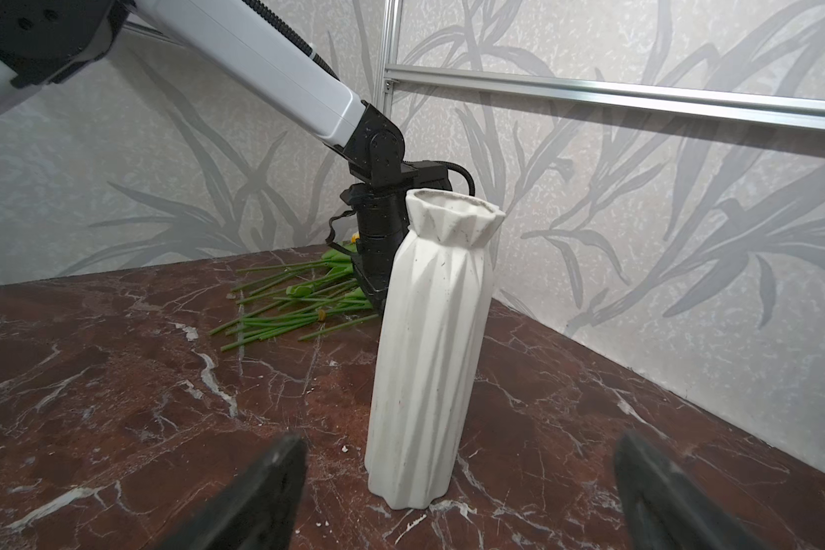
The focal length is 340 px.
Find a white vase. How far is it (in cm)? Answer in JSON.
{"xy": [443, 281], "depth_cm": 22.2}
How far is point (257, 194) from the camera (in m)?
0.72
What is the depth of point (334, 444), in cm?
32.6
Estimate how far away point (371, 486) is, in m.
0.29
